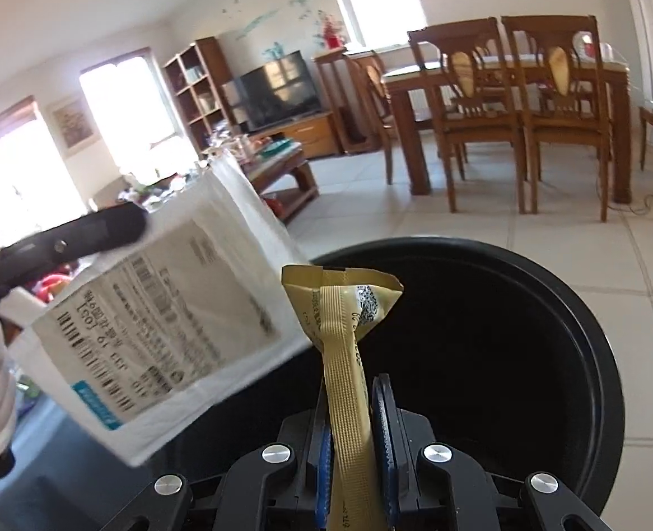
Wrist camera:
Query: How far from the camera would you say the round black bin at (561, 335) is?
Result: 18.5 centimetres.
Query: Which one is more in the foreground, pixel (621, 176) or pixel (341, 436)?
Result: Pixel (341, 436).
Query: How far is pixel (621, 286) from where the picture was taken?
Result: 97.9 centimetres.
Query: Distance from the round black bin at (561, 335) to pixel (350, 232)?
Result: 180.3 centimetres.
